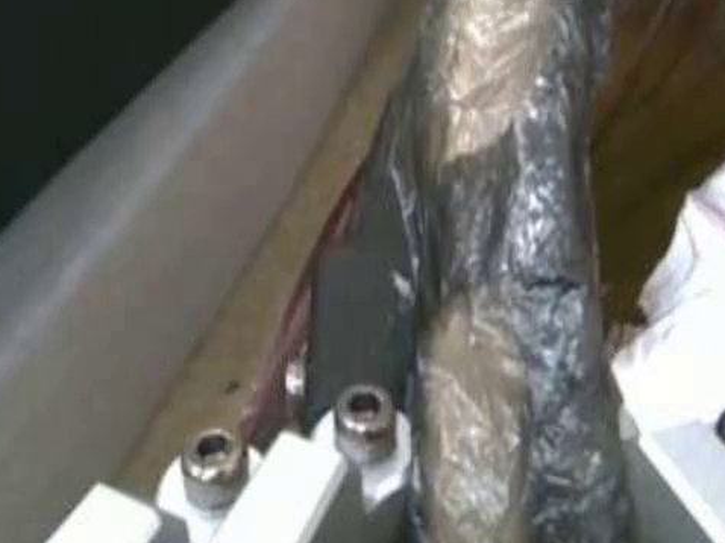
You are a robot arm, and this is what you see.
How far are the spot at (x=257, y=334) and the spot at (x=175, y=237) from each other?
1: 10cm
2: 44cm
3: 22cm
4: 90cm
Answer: 1: 10cm
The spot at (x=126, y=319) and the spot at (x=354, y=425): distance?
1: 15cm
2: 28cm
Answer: 2: 28cm
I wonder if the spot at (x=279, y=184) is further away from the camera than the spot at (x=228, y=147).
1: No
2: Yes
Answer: 2: Yes
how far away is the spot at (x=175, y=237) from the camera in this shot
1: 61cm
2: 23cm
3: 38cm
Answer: 3: 38cm
